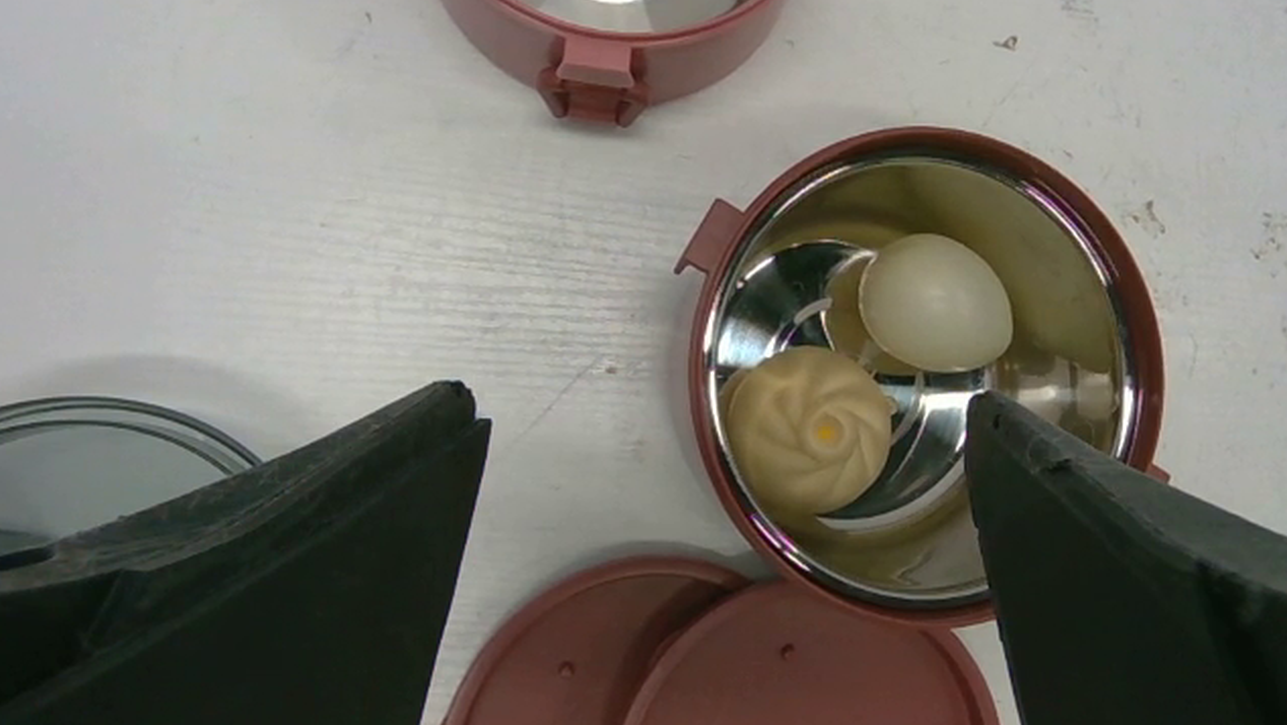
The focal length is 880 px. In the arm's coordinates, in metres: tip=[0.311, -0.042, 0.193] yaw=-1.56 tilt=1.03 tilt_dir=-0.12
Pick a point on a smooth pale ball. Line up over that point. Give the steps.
Smooth pale ball: at (934, 301)
Where the gripper would land: (636, 409)
Offset right in the image ≈ 0.099 m
Offset up in the image ≈ 0.038 m
Image right, in the arm's axes = (cos(yaw), sin(yaw)) = (cos(-1.56), sin(-1.56)) = (0.011, -1.000)
Image up, in the arm's axes = (-sin(yaw), cos(yaw)) = (1.000, 0.011)
Move = offset right × image right + offset up × image up = 0.099 × (0.011, -1.000) + 0.038 × (1.000, 0.011) = (0.039, -0.099) m
New position = tip + move = (0.311, -0.042) + (0.039, -0.099) = (0.350, -0.141) m
Distance to move = √(0.039² + (-0.099)²) = 0.106 m
Already lined up (within 0.02 m)? 0.106 ≥ 0.02, so no
